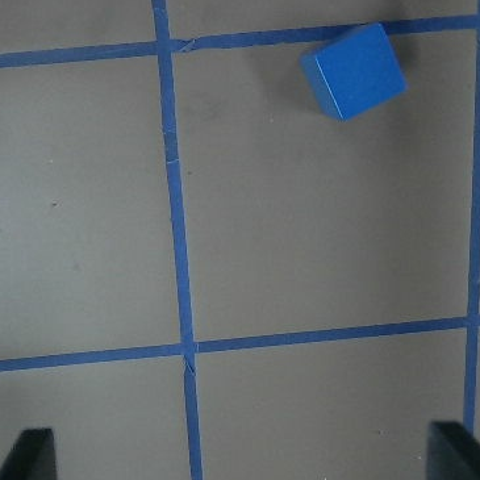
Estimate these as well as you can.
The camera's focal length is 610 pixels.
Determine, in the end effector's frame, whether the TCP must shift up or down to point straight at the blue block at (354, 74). up
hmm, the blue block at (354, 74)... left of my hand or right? right
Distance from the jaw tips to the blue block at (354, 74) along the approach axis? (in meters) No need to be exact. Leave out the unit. 0.26
